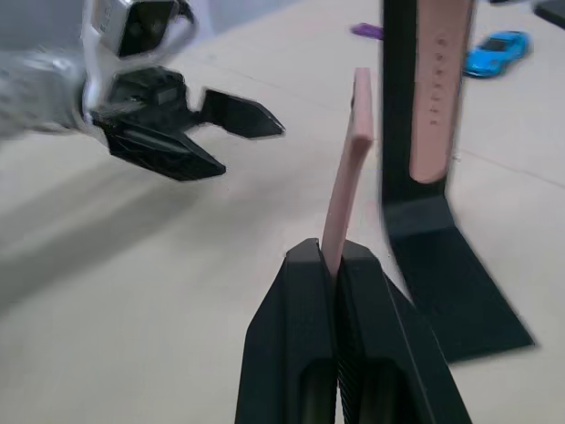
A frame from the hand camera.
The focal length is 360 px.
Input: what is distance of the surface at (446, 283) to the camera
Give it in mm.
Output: 227 millimetres
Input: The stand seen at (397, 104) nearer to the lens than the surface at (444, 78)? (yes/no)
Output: no
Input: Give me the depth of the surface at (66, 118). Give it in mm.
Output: 267 millimetres
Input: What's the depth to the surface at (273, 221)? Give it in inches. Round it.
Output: 12 inches
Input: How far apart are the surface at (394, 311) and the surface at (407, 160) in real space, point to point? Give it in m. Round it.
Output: 0.19 metres
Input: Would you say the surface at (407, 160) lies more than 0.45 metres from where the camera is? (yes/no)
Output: no
